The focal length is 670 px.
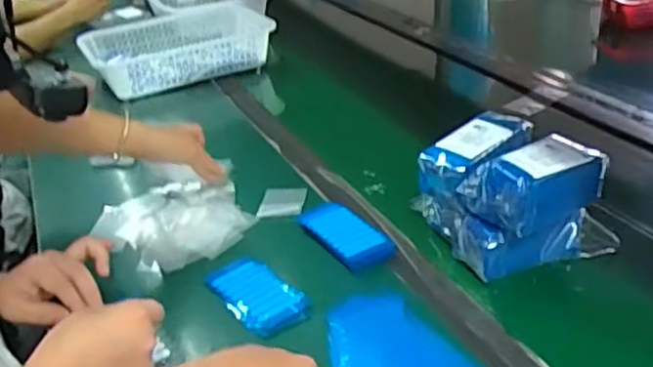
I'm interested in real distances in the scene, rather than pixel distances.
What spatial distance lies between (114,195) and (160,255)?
257mm

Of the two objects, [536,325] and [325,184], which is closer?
[536,325]

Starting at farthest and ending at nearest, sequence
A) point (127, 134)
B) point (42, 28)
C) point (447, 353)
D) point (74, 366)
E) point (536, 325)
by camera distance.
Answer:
point (42, 28), point (127, 134), point (536, 325), point (447, 353), point (74, 366)

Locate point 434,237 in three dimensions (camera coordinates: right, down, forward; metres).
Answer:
(0.128, 0.064, 0.792)

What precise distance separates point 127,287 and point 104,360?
266 mm

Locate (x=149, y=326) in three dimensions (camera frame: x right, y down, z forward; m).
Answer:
(-0.137, 0.110, 0.516)

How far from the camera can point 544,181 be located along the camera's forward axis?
2.112 feet

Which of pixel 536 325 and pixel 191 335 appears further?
pixel 191 335

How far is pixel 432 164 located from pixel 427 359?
0.207m

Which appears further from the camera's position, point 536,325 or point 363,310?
point 536,325

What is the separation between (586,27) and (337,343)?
1375 millimetres

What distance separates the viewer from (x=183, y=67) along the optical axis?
132.1cm

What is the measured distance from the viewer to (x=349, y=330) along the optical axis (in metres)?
0.623

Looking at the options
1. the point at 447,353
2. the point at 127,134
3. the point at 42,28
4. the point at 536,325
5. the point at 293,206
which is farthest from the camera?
the point at 42,28

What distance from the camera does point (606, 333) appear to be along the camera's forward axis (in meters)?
0.690

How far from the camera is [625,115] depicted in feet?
3.349

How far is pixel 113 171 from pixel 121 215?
7.04 inches

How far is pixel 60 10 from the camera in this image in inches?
65.44

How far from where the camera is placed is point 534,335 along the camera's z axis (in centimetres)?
71.9

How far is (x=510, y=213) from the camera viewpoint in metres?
0.644

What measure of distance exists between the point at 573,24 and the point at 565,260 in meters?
1.177

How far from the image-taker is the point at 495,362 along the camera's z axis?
23.00 inches

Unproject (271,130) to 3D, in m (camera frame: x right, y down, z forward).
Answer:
(-0.087, -0.084, 1.061)
